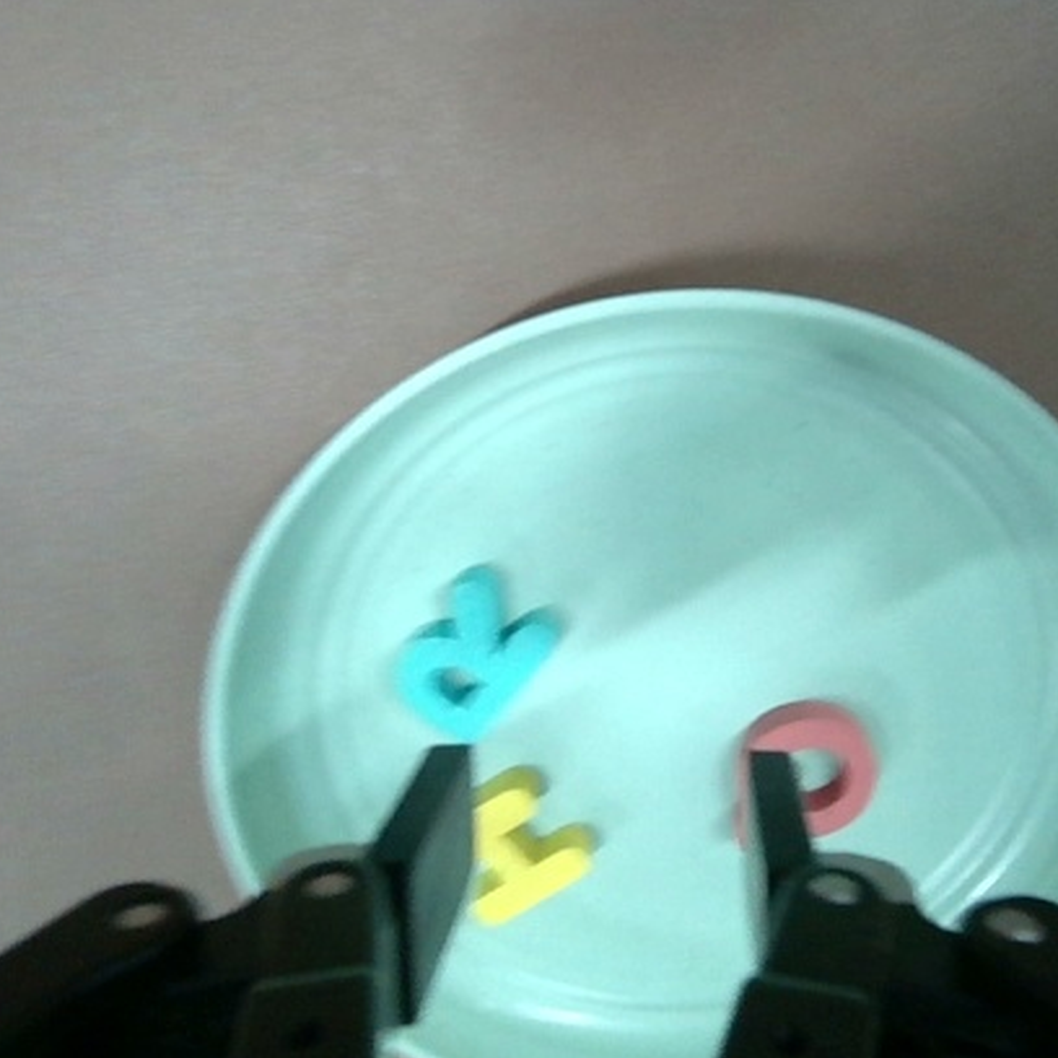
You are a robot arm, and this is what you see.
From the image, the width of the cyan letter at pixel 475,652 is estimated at 2.5 cm.
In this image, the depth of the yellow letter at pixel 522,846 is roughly 23.3 cm.
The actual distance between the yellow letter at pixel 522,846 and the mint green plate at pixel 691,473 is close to 9.8 cm.
